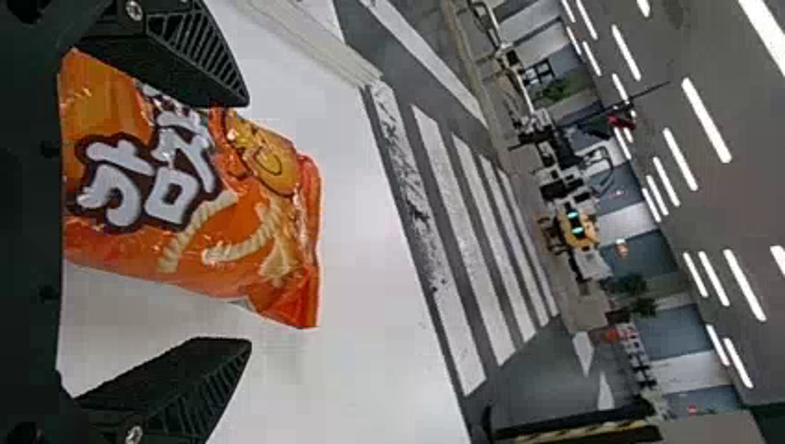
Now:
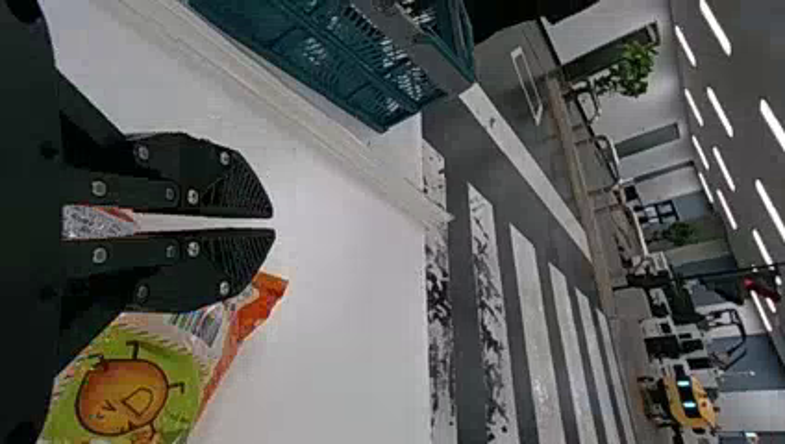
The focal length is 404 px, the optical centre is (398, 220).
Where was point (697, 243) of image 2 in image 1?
[571, 95]
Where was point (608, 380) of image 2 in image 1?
[515, 226]
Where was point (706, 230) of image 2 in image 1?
[577, 82]
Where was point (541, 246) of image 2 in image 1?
[442, 121]
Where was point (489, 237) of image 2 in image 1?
[396, 120]
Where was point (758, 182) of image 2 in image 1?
[614, 27]
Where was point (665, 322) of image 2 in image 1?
[554, 170]
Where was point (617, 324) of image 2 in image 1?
[516, 179]
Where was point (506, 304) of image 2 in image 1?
[423, 178]
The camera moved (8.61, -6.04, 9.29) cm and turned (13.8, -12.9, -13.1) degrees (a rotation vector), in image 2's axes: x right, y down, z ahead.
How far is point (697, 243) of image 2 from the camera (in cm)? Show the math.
Same point in image 1: (571, 95)
Lens distortion: small
Corrected for the turn = (571, 95) rotated by (-13.8, 12.9, 13.1) degrees = (699, 243)
Parallax in x = 699 − 697 = 2 px, too small to triangulate
Depth by eye ≈ 1128.3 cm
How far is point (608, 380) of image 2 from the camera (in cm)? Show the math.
Same point in image 1: (515, 226)
Lens distortion: small
Corrected for the turn = (515, 226) rotated by (-13.8, 12.9, 13.1) degrees = (613, 373)
Parallax in y = 373 − 380 = -7 px, too small to triangulate
Depth by eye ≈ 461.7 cm
